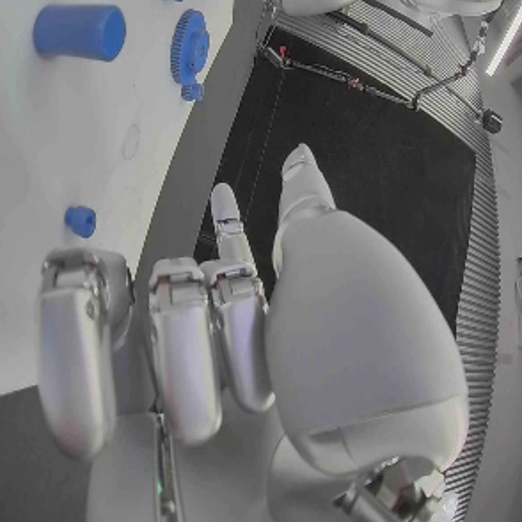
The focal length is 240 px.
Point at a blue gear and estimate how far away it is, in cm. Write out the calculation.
Location: (190, 43)
Edges: (182, 84), (197, 11)
Apparent size = √((197 − 182)² + (84 − 11)²) = 75 px
Real size ≈ 5.9 cm
Depth = focal length × real size ÷ apparent size = 240 × 5.9 ÷ 75 = 18.9 cm
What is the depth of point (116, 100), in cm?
12.4
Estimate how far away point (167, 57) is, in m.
0.17
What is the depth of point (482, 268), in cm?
129.7
